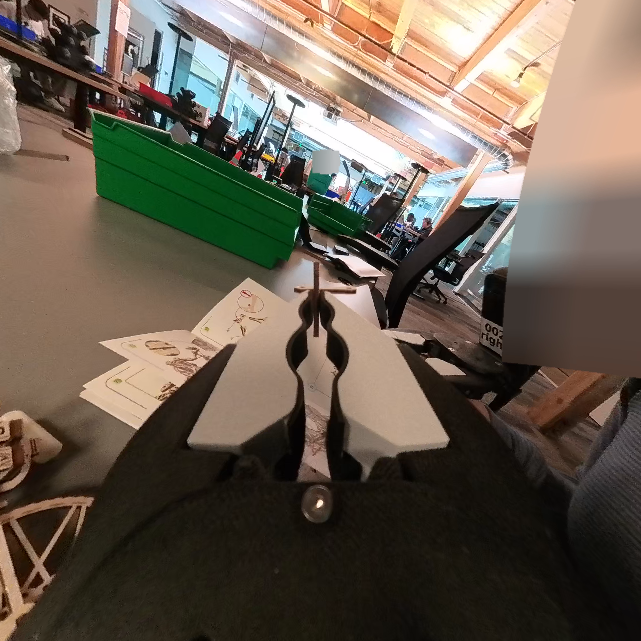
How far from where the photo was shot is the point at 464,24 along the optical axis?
3.753m

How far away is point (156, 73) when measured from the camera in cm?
451.9

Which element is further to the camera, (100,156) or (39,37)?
(39,37)

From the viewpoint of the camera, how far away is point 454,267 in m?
4.840

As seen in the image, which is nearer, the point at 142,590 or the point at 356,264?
the point at 142,590

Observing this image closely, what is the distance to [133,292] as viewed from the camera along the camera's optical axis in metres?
0.241

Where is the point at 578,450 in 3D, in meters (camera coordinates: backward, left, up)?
(-2.102, -2.019, -1.014)

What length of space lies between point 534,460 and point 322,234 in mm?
841

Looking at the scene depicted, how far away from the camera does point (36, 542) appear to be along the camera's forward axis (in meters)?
0.099

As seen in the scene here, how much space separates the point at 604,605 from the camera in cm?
17.0

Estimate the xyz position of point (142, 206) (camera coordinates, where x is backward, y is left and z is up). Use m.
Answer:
(-0.388, 0.257, 0.165)

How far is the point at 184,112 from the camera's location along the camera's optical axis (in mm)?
3615

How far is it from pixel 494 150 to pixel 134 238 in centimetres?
653.3

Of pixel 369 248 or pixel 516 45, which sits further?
pixel 516 45

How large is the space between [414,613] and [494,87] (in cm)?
685.6

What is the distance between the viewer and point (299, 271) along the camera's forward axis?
49.7 cm

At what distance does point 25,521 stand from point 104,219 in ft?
1.128

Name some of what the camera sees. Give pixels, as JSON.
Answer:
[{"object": "office chair", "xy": [433, 250]}]
